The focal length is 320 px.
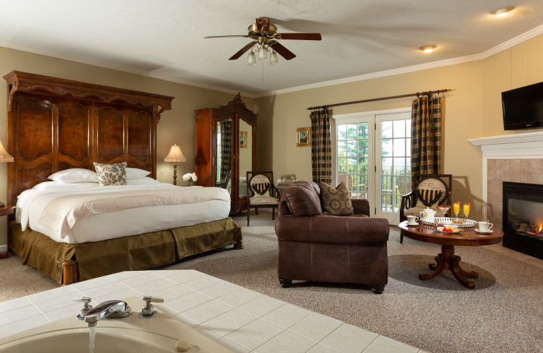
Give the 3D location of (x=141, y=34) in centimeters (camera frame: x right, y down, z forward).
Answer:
(-155, -169, 380)

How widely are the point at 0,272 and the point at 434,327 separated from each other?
3898mm

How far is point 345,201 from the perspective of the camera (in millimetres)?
3523

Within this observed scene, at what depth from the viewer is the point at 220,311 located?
3.45 ft

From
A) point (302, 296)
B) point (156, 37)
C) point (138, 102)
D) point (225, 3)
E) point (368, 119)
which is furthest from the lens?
point (368, 119)

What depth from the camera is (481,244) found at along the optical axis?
2619 millimetres

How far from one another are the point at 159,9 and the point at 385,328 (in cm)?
344

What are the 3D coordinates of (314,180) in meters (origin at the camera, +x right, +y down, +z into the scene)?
(0.81, 0.08, 5.99)

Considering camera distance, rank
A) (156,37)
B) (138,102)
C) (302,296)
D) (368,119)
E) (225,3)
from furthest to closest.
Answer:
1. (368,119)
2. (138,102)
3. (156,37)
4. (225,3)
5. (302,296)

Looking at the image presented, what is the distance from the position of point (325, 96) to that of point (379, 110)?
1111 millimetres

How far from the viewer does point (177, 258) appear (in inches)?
134

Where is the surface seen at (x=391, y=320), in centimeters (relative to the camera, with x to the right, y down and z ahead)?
(82, 98, 217)

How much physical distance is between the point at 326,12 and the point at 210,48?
1.71m

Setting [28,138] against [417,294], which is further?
[28,138]

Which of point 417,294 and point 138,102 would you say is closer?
point 417,294

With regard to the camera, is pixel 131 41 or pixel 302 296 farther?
pixel 131 41

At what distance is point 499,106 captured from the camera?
4262 mm

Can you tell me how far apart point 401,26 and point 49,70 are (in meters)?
4.51

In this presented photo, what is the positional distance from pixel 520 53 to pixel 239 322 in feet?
15.5

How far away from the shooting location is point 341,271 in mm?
2650

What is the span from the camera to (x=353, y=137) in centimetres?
579

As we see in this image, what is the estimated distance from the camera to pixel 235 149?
20.0ft

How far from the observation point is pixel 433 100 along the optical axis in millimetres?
4797
